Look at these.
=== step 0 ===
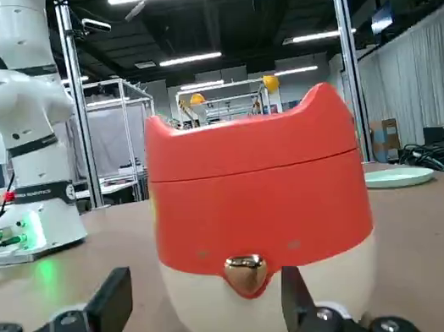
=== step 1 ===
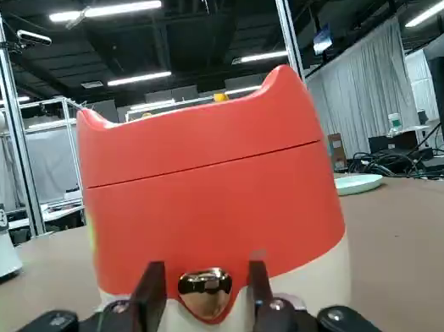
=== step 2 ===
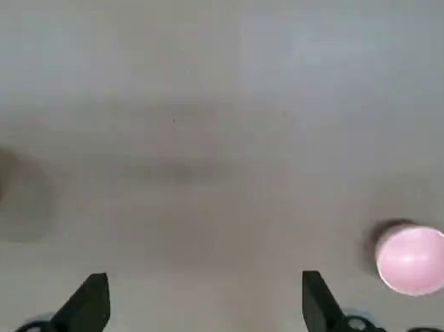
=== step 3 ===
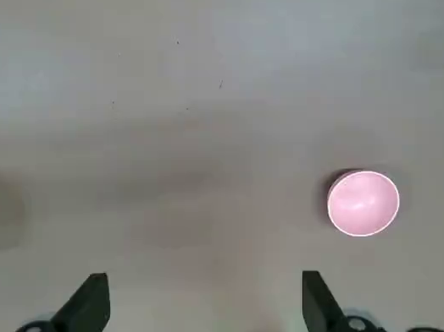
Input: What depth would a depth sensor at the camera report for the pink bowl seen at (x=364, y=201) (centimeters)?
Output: 59.8 cm
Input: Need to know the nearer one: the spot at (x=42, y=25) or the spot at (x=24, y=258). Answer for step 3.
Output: the spot at (x=42, y=25)
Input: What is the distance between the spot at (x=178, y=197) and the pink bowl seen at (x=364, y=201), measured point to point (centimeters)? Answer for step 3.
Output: 34.5 cm
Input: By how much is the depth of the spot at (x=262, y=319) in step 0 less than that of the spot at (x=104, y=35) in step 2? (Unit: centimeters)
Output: 32.6 cm
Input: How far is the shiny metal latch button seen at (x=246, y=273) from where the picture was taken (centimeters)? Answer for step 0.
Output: 19.2 cm
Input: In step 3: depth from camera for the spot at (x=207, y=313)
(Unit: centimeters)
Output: 69.9 cm
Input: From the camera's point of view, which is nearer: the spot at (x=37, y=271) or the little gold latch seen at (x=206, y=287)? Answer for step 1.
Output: the little gold latch seen at (x=206, y=287)
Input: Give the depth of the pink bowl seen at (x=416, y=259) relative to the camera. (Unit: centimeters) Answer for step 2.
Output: 56.1 cm
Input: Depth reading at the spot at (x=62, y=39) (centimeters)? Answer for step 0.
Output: 132.2 cm
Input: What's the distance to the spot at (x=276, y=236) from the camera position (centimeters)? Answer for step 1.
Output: 16.5 cm
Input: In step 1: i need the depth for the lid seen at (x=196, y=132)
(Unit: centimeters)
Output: 15.8 cm
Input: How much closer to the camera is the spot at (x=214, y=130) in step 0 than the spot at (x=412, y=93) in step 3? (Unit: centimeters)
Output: 35.5 cm
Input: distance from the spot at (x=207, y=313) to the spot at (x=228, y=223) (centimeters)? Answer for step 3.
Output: 21.6 cm
